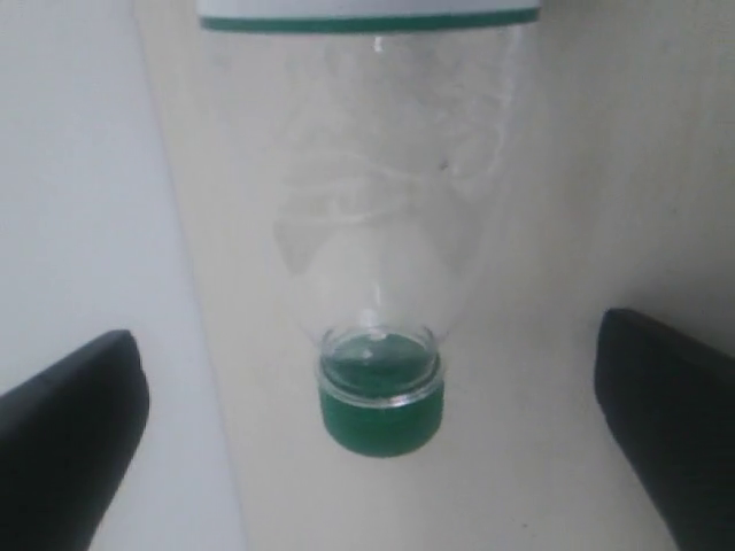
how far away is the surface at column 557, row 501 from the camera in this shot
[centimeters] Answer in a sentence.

Its depth is about 15.8 centimeters.

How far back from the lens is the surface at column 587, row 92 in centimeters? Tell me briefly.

Roughly 12.2 centimeters.

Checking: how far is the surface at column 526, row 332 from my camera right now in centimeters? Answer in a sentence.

The surface at column 526, row 332 sits about 15.0 centimeters away.

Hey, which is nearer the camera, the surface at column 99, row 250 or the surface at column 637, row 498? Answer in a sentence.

It's the surface at column 637, row 498.

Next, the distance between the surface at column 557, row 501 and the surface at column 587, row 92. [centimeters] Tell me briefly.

11.0 centimeters or so.

